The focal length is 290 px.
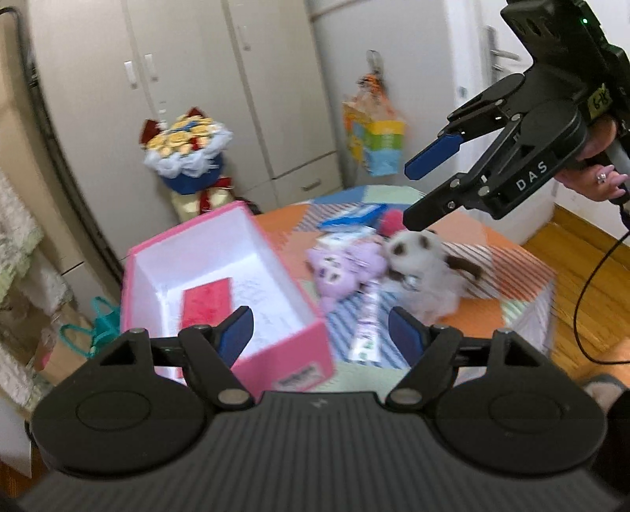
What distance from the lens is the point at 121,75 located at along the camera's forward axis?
26.51 inches

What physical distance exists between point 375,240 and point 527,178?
32.8cm

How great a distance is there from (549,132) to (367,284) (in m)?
0.313

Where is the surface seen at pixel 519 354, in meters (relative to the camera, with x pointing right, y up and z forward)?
(0.063, -0.035, 0.072)

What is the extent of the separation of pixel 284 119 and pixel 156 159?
23.15 inches

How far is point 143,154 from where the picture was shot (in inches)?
33.01

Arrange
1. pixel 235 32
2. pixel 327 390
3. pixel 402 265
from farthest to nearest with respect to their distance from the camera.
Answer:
1. pixel 235 32
2. pixel 402 265
3. pixel 327 390

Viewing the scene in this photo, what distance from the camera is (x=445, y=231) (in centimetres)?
48.4

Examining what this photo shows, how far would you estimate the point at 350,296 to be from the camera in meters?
0.405

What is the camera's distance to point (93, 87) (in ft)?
2.068

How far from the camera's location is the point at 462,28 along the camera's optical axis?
1.854 feet

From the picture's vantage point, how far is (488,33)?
1.921 ft

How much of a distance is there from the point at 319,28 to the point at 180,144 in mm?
798

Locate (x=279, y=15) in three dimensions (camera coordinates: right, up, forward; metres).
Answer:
(-0.151, 0.884, 0.881)

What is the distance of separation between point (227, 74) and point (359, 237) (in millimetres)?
833

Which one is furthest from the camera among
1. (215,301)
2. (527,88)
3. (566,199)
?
(566,199)

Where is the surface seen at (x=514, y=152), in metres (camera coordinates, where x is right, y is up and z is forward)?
(0.105, 0.049, 0.126)

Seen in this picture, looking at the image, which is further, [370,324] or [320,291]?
[320,291]

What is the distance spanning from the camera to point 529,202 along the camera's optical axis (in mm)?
1122

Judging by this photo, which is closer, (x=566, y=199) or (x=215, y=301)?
(x=215, y=301)

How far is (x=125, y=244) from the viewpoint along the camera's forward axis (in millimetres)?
907

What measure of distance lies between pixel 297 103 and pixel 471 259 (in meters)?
0.964

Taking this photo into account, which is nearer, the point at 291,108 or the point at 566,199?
the point at 291,108
